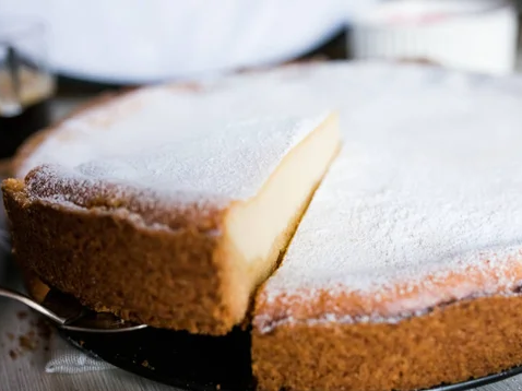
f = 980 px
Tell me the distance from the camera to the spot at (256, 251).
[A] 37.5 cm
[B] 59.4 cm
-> A
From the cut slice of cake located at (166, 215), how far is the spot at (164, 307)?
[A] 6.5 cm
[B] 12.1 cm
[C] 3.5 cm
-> C
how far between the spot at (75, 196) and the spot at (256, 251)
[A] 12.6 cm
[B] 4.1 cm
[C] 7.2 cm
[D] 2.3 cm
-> C
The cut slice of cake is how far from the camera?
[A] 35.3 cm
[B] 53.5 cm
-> A
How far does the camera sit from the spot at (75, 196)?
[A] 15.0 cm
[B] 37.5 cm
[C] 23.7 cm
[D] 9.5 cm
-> B
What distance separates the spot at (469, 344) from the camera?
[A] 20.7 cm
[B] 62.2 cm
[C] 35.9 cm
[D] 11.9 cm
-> C
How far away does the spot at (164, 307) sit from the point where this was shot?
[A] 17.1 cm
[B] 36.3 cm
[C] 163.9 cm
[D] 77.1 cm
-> B
